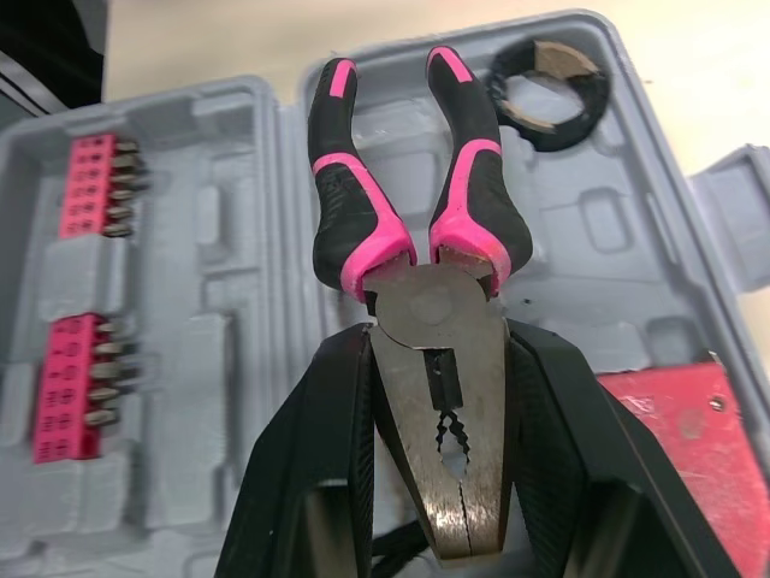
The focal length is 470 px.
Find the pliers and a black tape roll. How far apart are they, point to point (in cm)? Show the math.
Pliers: pixel (439, 342), depth ≈ 8.4 cm
Black tape roll: pixel (557, 60), depth ≈ 17.9 cm
Difference in the image plane ≈ 11.2 cm
Depth difference = 17.9 - 8.4 = 9.5 cm
Total distance = sqrt(difference in the image plane^2 + depth difference^2) = sqrt(11.2^2 + 9.5^2) = 14.7 cm
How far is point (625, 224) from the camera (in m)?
0.155
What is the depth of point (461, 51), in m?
0.182
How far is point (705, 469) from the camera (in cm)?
11.8
